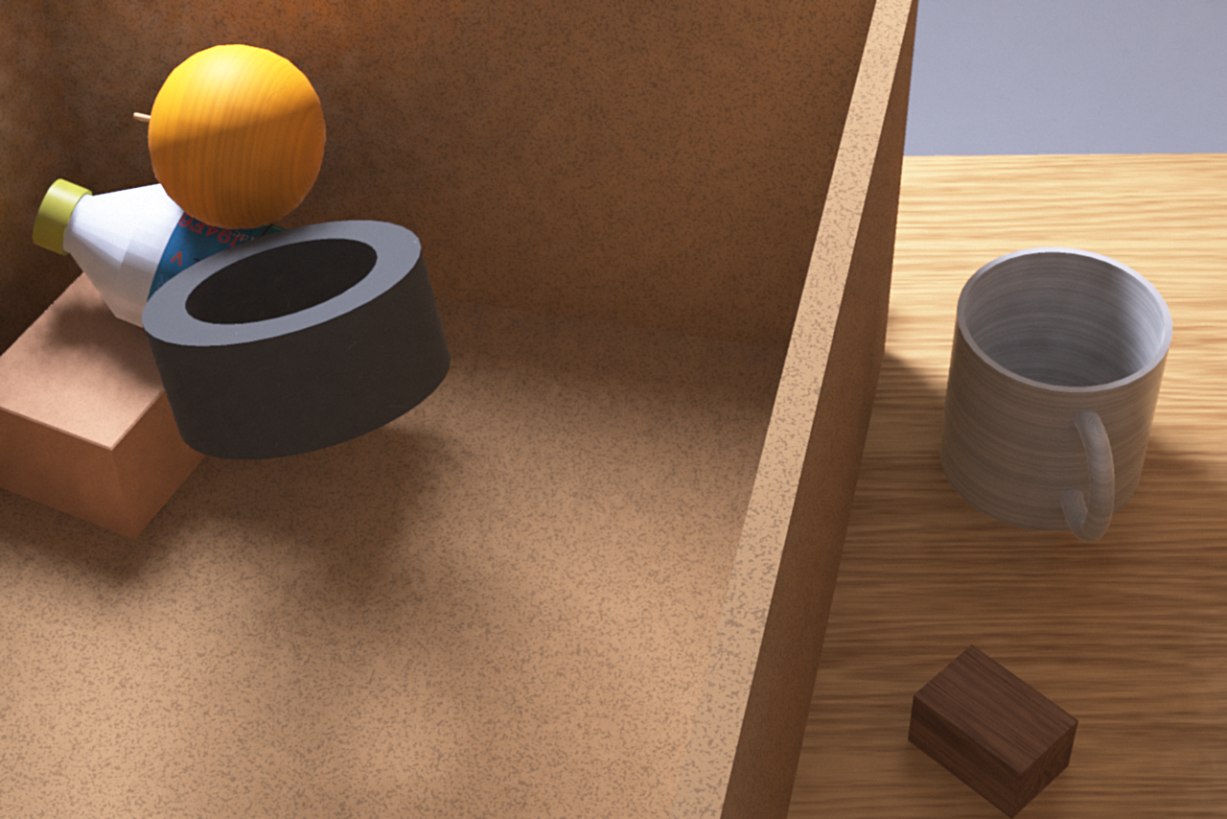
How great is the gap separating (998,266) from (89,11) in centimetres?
41.6

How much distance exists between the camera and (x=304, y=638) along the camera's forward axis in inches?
35.79

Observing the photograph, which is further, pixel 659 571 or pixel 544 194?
pixel 544 194

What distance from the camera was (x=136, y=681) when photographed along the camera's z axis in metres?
0.895

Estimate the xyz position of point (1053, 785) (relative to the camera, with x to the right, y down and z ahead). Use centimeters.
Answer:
(17.1, 14.6, 85.5)

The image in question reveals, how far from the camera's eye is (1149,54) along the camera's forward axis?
8.456 feet

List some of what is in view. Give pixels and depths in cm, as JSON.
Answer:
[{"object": "block", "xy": [991, 731], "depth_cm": 83.7}]

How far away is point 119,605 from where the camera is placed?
923 millimetres

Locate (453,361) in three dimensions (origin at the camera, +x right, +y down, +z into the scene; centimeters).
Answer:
(-7.4, -2.3, 102.4)

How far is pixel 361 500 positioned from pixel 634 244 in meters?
0.170

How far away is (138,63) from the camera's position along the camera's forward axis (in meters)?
0.993

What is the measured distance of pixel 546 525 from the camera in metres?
0.951

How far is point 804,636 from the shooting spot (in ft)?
2.607

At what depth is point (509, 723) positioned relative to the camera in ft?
2.876

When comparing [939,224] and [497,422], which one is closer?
[497,422]

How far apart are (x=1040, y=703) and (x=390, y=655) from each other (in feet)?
0.860

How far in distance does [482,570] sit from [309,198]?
21.0cm

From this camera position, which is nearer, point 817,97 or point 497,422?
point 817,97
